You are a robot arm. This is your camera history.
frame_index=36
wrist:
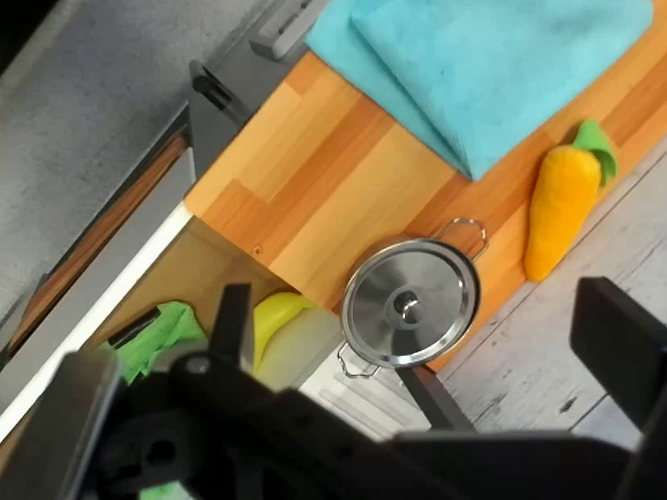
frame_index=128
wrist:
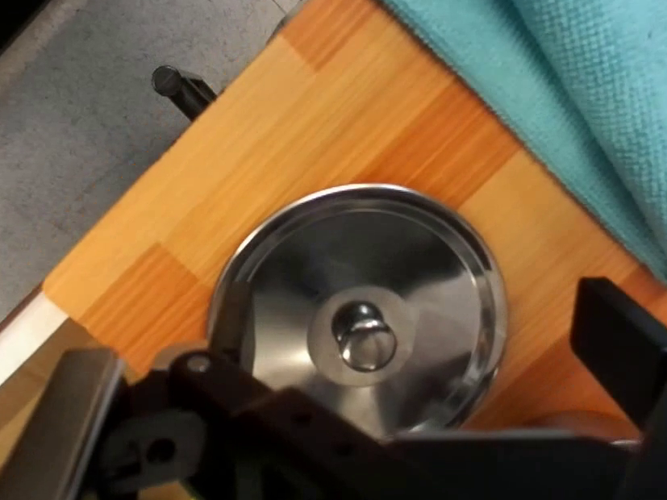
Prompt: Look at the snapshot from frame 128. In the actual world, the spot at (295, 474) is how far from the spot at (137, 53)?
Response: ~70.7 cm

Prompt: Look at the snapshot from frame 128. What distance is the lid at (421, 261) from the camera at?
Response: ~18.8 cm

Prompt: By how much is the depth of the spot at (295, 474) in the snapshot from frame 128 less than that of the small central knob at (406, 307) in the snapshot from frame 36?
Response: 33.9 cm

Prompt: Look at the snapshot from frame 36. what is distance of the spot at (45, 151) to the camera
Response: ~89.9 cm

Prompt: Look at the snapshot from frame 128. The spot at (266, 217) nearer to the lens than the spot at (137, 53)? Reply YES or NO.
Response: YES

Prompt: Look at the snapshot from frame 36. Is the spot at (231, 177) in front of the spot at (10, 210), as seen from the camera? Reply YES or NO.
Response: YES

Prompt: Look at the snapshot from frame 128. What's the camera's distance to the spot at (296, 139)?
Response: ~17.8 cm

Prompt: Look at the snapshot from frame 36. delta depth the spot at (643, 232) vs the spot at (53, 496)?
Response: ~32.7 cm

